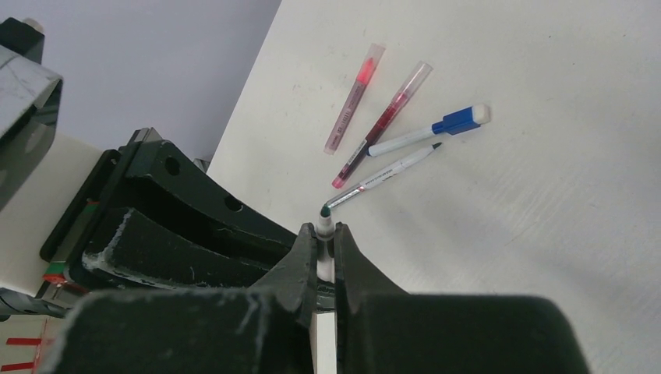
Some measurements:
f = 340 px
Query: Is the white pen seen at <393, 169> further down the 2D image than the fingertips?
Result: no
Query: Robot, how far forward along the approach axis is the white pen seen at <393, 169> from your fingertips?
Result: ~11.7 centimeters
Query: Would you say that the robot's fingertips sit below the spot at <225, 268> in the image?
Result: no
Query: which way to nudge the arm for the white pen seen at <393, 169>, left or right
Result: right
